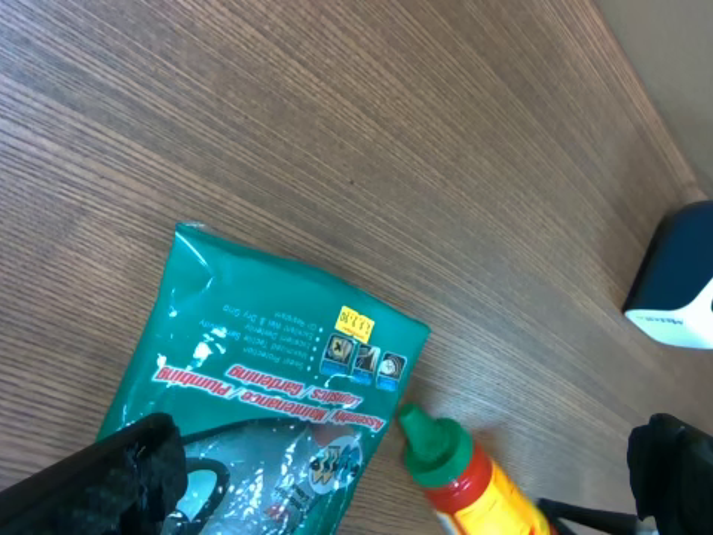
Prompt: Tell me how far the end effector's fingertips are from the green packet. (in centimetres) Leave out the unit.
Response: 13.7

